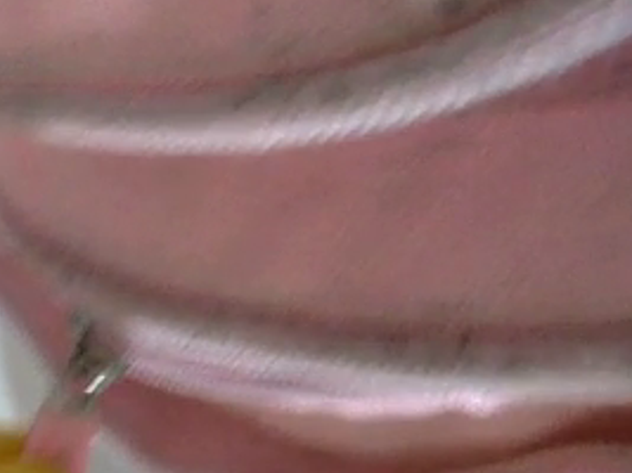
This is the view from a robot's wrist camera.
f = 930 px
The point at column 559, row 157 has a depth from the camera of 10.5 centimeters.
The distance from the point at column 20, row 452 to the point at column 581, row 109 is 9.4 centimeters.
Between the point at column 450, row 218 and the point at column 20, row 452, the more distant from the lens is the point at column 20, row 452.
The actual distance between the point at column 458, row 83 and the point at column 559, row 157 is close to 1.4 centimeters.
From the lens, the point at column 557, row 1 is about 9.5 centimeters away.
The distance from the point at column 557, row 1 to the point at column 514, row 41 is 0.6 centimeters.
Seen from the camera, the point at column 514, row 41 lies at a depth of 9.8 centimeters.
